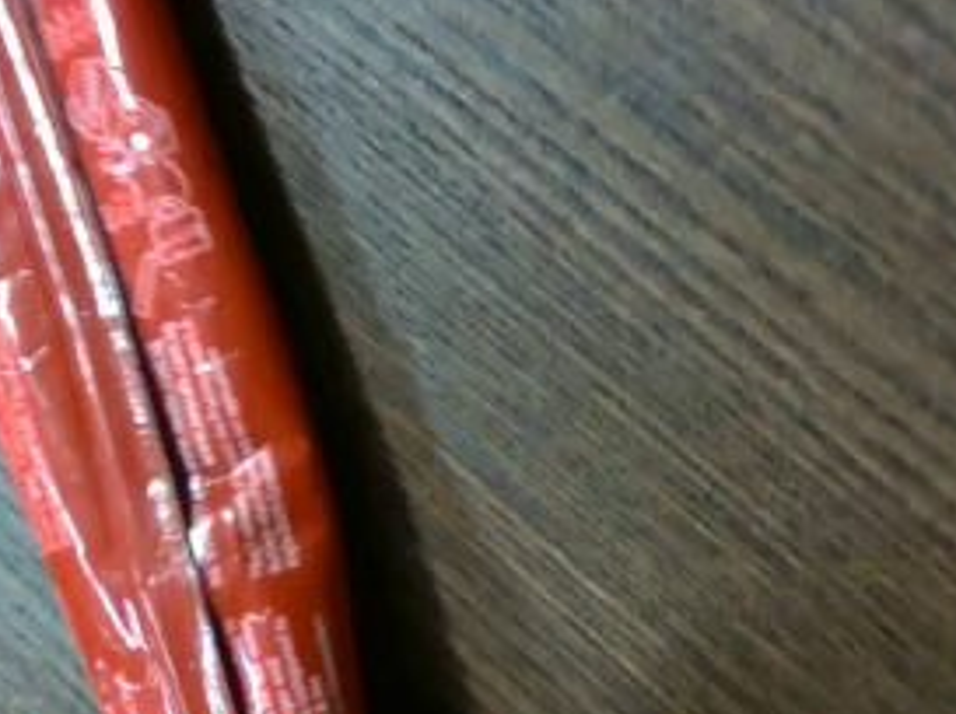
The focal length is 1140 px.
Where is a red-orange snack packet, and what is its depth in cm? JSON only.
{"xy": [33, 85], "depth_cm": 8.9}
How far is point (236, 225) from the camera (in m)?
0.091
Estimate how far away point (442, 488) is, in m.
0.098
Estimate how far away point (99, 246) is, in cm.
9.0
